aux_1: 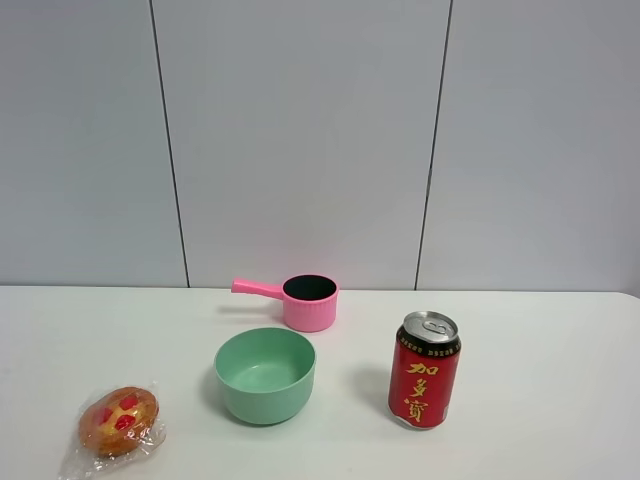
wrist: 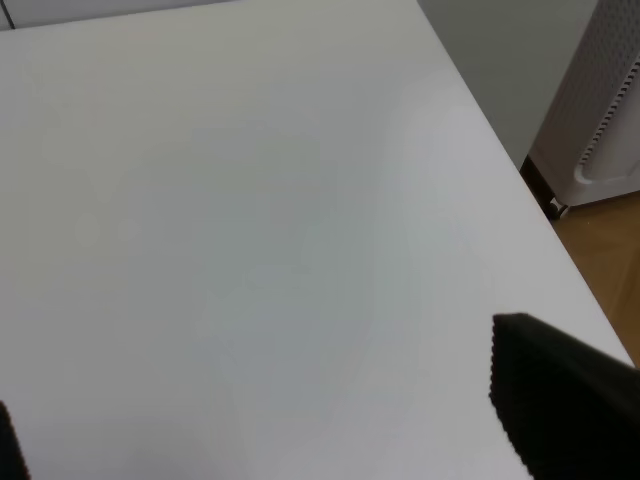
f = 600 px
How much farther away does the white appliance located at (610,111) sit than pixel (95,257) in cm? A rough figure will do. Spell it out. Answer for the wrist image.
sixty-nine centimetres
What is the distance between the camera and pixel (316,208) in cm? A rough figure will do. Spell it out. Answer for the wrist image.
thirty-nine centimetres
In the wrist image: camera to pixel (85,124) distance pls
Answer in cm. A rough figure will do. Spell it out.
forty-five centimetres
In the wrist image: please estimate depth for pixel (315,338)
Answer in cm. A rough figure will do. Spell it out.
thirty-three centimetres
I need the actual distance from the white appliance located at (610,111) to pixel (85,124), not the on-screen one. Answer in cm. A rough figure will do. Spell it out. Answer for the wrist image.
ninety-three centimetres
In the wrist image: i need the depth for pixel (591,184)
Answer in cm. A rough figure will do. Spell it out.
one hundred twenty-two centimetres
